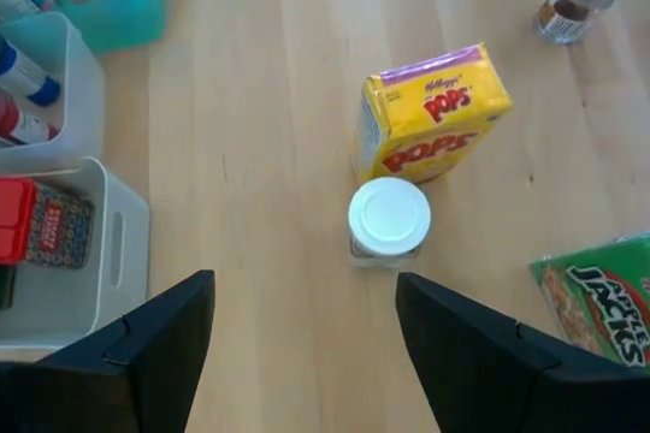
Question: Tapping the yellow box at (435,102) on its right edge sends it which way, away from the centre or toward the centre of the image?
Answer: Toward the centre

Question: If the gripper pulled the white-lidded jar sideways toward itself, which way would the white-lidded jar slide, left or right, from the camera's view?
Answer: Left

